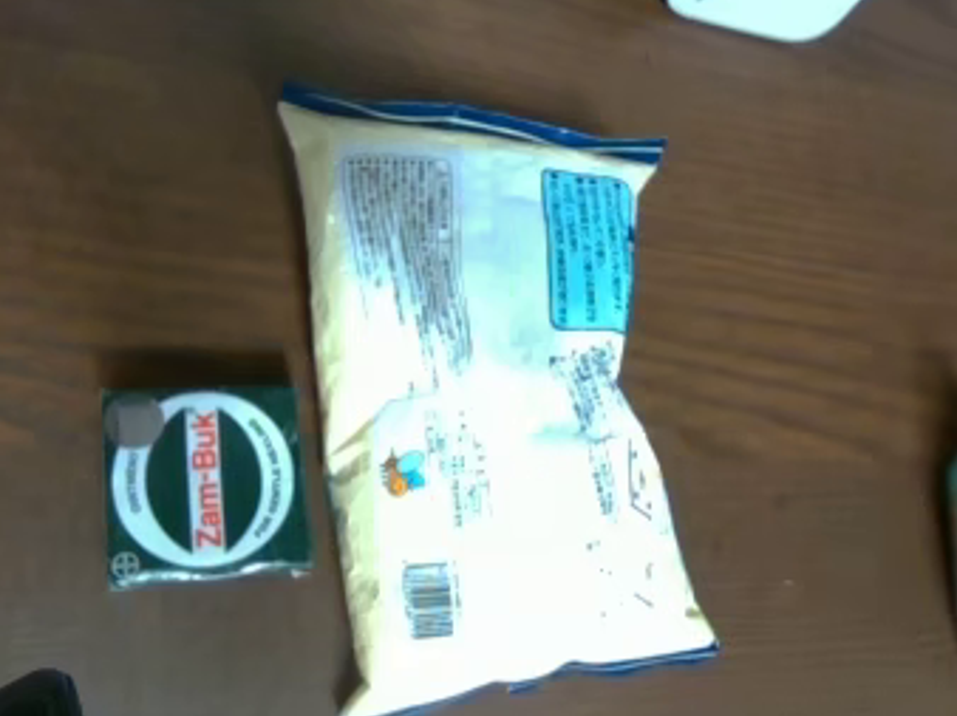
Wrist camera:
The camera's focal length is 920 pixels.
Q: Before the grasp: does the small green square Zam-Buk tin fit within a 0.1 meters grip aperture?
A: Yes.
